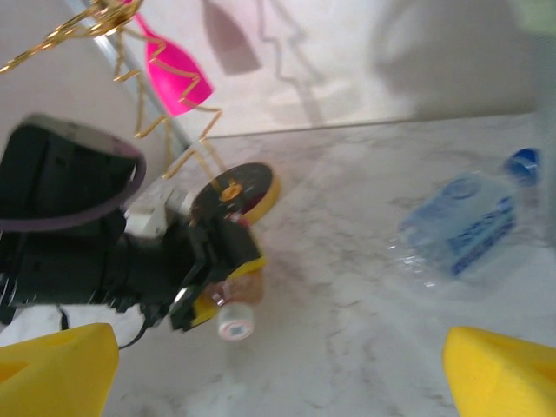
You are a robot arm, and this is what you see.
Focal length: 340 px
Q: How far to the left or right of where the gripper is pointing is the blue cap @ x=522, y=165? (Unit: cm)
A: 22.1 centimetres to the right
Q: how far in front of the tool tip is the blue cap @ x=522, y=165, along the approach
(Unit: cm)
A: 23.2 centimetres
